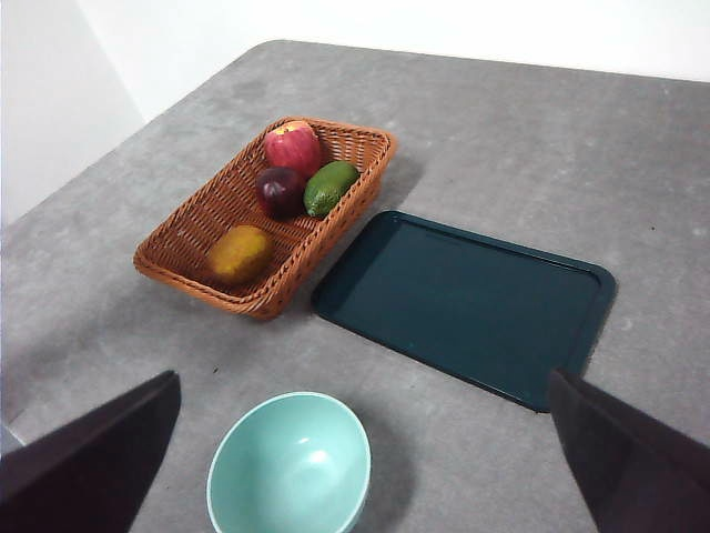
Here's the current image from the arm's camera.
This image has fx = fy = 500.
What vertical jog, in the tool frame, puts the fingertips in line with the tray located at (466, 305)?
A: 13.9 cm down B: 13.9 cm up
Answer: A
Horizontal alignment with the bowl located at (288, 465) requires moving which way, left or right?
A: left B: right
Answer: A
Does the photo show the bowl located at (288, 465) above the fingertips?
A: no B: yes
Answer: A
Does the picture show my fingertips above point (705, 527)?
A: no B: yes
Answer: B
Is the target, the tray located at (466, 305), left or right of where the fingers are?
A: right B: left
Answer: A
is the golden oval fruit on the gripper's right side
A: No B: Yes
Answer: A
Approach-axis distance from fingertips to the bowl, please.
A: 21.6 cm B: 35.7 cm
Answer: A
